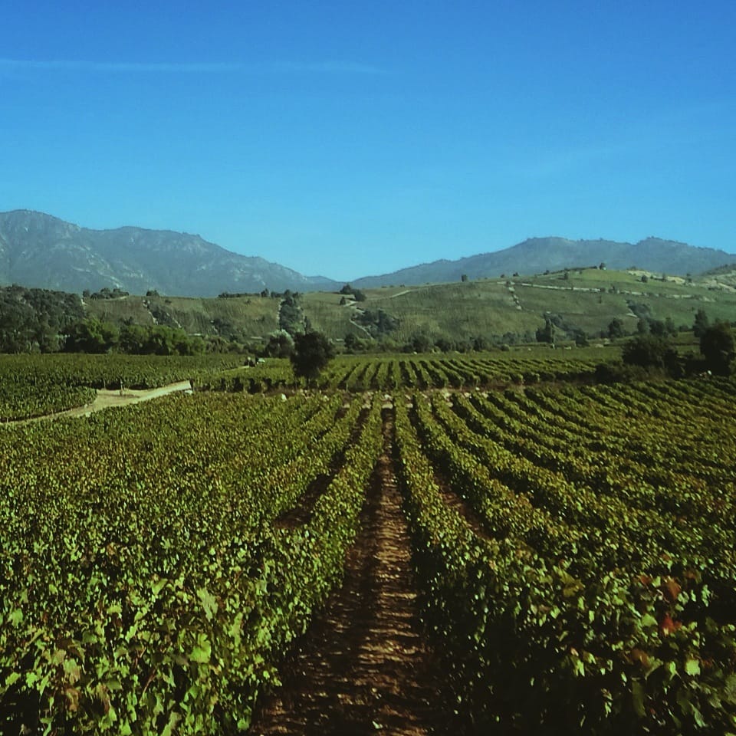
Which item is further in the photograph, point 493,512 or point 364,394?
point 364,394

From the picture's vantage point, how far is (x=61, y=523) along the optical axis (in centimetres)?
1639

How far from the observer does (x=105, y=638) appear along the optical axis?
22.9ft

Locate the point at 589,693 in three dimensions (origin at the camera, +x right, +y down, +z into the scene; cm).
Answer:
(229, 337, 587)

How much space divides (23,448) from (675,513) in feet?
108

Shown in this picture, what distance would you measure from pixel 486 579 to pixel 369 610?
486 centimetres

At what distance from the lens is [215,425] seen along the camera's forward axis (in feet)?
132

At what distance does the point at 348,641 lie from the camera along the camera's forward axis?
11.9 metres

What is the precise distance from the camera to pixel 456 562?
1215cm

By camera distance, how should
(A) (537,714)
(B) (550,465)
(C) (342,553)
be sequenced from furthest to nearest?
1. (B) (550,465)
2. (C) (342,553)
3. (A) (537,714)

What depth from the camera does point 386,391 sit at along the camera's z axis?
7788cm

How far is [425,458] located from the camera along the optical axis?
30.9 metres

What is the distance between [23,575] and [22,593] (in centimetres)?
332

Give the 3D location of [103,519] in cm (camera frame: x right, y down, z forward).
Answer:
(-766, 438, 1641)

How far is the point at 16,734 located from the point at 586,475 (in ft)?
77.3

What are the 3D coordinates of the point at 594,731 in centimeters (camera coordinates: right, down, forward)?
(217, 349, 545)

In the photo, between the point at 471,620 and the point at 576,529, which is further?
the point at 576,529

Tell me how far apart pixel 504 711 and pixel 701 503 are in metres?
15.5

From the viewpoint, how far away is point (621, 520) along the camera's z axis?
16.8 m

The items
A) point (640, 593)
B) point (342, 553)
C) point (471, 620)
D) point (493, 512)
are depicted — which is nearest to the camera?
point (640, 593)

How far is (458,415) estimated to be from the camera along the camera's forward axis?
52719 millimetres

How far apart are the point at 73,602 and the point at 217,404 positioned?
44.7 metres

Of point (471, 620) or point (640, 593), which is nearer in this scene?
point (640, 593)
